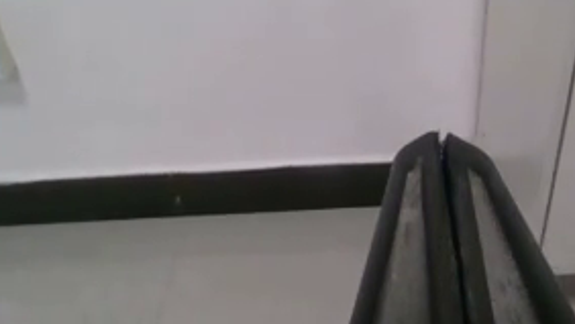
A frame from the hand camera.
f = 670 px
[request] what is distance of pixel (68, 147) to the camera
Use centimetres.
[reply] 75.9 cm
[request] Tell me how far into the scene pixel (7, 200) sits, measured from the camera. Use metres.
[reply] 0.787 m
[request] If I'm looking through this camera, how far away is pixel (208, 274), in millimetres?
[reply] 739 mm
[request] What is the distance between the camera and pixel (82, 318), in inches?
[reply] 28.2 in
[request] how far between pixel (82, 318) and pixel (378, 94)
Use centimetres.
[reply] 38.9 cm
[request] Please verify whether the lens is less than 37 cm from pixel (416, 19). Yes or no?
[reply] No
